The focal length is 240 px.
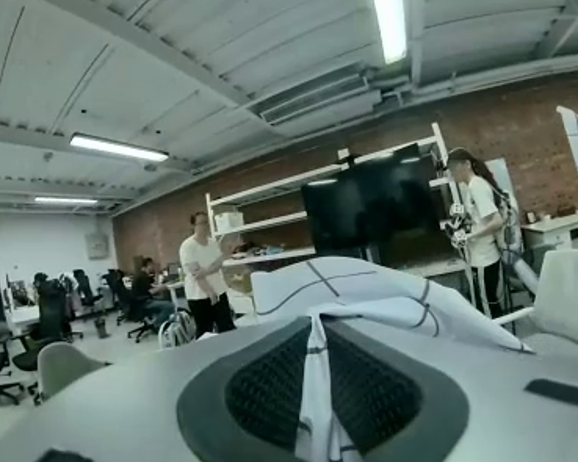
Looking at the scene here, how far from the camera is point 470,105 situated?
213.2 centimetres

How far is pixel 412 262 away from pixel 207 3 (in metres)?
3.054

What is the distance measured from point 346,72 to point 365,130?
0.898 metres

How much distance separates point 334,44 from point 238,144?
223.3 centimetres

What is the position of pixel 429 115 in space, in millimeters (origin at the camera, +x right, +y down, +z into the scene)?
(1726, -1407, 2374)

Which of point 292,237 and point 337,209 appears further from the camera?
point 292,237

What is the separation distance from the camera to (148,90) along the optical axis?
1892 mm

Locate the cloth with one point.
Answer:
(321, 392)

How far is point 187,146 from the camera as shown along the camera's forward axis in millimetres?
3307

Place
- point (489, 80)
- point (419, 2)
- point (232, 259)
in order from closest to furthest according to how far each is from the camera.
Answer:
point (419, 2), point (489, 80), point (232, 259)

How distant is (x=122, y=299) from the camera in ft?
11.430

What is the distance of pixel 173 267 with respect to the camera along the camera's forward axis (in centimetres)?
408.0

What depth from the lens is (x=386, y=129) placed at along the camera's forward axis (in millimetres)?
2635

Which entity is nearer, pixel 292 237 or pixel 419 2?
pixel 419 2

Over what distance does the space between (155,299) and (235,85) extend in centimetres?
337.0

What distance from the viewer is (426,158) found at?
7.909 ft

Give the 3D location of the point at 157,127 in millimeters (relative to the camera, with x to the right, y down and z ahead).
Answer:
(-1673, -1251, 2602)

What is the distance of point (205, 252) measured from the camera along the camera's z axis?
2.366 meters
